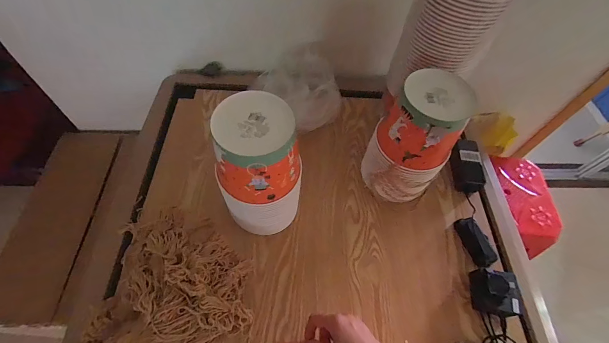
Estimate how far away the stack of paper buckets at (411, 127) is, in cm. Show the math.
Edges: (458, 75), (380, 197)
True size ~ 30.9 cm
Size in pixels = sqrt((458 - 380)**2 + (197 - 75)**2) = 145 px
Focal length ~ 300 px
Distance = focal length * true size / size in pixels = 300 * 30.9 / 145 = 63.9 cm
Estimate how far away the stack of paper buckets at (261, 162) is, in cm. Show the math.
Edges: (249, 90), (266, 235)
True size ~ 28.1 cm
Size in pixels = sqrt((266 - 249)**2 + (235 - 90)**2) = 146 px
Distance = focal length * true size / size in pixels = 300 * 28.1 / 146 = 57.7 cm
